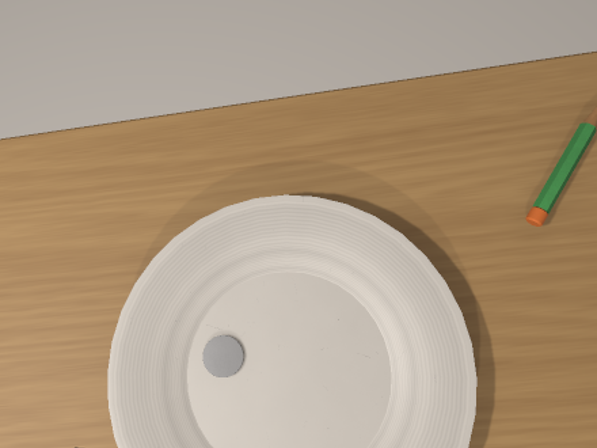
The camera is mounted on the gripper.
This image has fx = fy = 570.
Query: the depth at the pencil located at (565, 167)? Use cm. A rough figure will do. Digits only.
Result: 35
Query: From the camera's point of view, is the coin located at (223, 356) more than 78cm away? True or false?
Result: false
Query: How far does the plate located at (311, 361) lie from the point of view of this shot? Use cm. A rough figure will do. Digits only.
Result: 35
